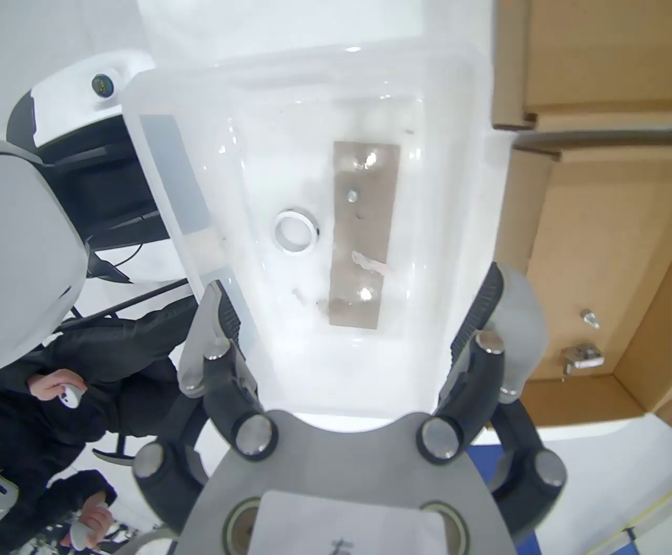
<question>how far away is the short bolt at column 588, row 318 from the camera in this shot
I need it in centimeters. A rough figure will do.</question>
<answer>The camera is 29 centimeters from the short bolt at column 588, row 318.</answer>
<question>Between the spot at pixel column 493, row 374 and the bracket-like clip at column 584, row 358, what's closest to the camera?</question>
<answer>The spot at pixel column 493, row 374, I think.</answer>
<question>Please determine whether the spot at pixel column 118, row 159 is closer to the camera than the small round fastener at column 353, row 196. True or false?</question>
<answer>false</answer>
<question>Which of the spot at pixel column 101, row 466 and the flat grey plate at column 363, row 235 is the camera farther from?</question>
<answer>The more distant is the spot at pixel column 101, row 466.</answer>
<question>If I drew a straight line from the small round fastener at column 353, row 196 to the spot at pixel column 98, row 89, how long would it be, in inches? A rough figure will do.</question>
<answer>Close to 28 inches.</answer>
